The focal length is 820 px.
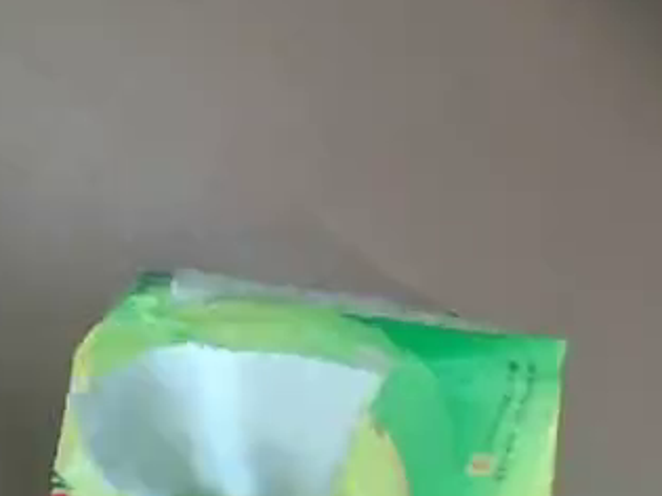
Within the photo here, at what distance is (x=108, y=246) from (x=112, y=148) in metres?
0.026

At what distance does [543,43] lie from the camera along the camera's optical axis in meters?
0.248

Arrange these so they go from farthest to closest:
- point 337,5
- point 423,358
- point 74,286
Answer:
point 337,5 → point 74,286 → point 423,358

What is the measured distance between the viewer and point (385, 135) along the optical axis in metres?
0.235

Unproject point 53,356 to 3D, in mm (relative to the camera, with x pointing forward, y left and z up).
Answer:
(211, 73, -29)

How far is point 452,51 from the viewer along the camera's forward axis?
0.241 meters

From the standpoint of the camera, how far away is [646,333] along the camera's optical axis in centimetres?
25.1

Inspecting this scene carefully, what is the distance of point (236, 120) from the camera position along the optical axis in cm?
22.6

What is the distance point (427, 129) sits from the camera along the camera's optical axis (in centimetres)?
23.8

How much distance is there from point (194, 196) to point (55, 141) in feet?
0.127

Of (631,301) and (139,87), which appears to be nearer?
(139,87)

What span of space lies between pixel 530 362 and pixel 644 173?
101mm

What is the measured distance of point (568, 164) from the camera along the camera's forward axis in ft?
0.813

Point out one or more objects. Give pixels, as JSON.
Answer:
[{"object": "pack", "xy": [316, 452]}, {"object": "tissue", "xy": [242, 440]}]

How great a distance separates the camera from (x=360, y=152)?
0.233 metres

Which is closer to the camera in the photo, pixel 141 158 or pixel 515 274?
pixel 141 158

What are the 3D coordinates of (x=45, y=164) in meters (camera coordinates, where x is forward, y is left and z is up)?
(0.213, 0.075, 0.022)

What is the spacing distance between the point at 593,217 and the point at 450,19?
2.86 inches
